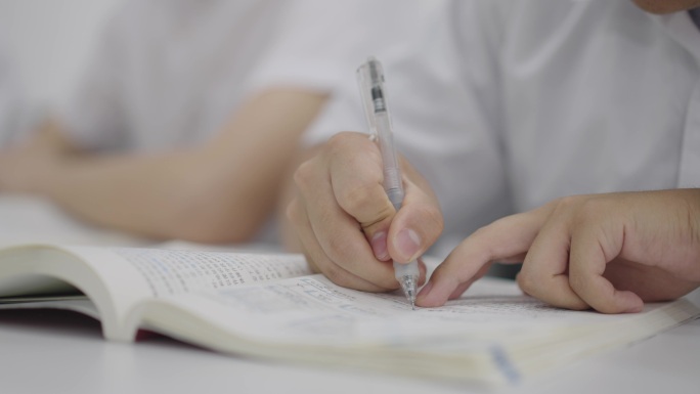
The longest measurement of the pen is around 140 mm.
